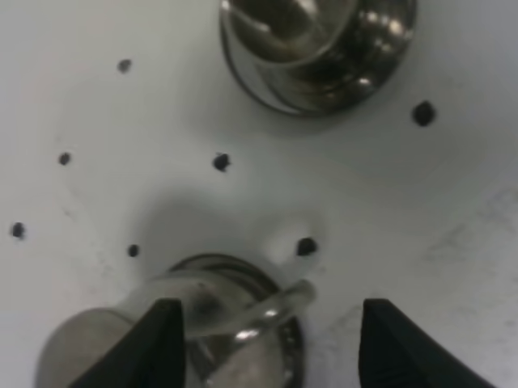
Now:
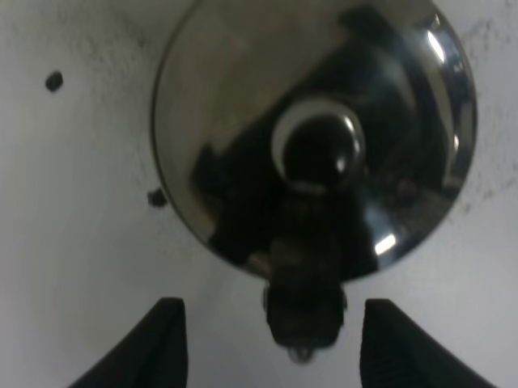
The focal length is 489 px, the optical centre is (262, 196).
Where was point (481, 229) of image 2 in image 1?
out of view
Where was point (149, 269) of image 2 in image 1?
out of view
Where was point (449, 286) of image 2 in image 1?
out of view
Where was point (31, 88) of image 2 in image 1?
[38, 343]
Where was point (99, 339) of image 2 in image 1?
out of view
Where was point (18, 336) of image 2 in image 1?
out of view
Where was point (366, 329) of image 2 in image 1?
on the gripper
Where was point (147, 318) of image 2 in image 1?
on the gripper
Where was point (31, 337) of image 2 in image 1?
out of view
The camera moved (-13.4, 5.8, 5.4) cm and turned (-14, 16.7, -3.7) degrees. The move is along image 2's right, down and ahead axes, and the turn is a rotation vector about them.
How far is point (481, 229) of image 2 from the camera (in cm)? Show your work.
Same point in image 1: out of view, so can't triangulate
Depth ≈ 22.0 cm
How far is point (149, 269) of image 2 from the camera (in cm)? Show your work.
Same point in image 1: out of view, so can't triangulate
Depth ≈ 24.2 cm
